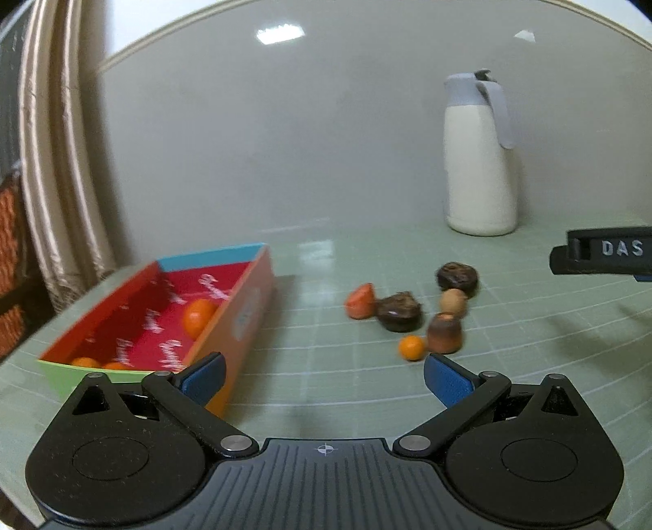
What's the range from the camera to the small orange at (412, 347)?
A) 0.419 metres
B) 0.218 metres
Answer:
B) 0.218 metres
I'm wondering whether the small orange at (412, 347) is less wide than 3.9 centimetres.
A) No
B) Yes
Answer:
B) Yes
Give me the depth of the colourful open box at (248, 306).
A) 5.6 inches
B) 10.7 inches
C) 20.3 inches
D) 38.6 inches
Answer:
B) 10.7 inches
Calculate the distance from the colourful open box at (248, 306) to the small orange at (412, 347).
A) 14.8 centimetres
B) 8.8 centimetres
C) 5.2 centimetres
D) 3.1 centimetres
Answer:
A) 14.8 centimetres
